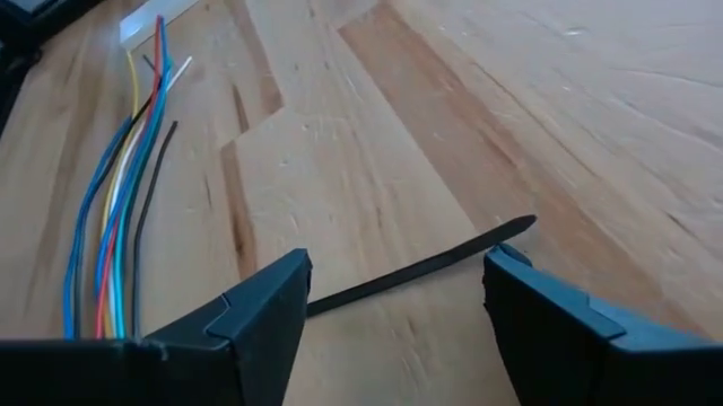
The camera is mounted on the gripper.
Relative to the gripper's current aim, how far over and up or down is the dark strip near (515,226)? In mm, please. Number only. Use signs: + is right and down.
+37, -10

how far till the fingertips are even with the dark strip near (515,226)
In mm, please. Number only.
7

